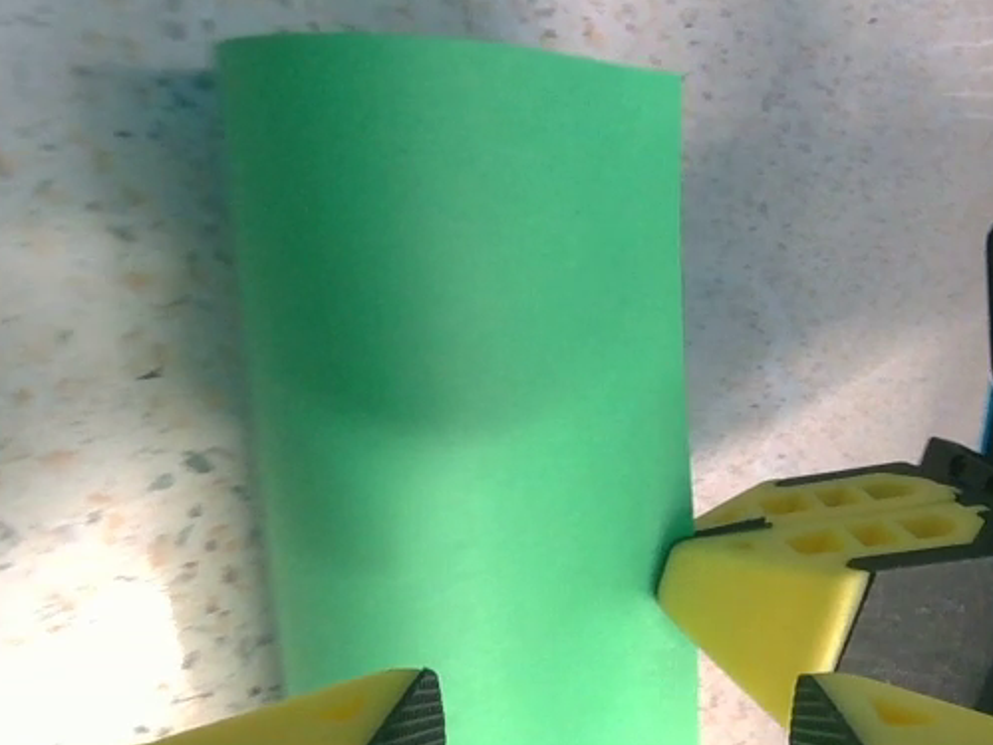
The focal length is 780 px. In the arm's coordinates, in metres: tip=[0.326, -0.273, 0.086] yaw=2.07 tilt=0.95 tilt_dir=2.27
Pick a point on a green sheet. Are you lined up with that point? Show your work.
Green sheet: at (457, 207)
Going straight down, the gripper lands at: (358, 581)
Error right in the image: about 0.015 m
Error up in the image: about 0.057 m
Image right, in the arm's axes = (cos(yaw), sin(yaw)) = (cos(2.07), sin(2.07)) = (-0.479, 0.878)
Image up, in the arm's axes = (-sin(yaw), cos(yaw)) = (-0.878, -0.479)
Move = error right * image right + error up * image up = 0.015 * (-0.479, 0.878) + 0.057 * (-0.878, -0.479) = (-0.057, -0.014) m
New position = tip + move = (0.326, -0.273) + (-0.057, -0.014) = (0.269, -0.287) m
Length of the move = sqrt((-0.057)^2 + (-0.014)^2) = 0.059 m
Lined up (within 0.02 m)? 0.059 >= 0.02, so no
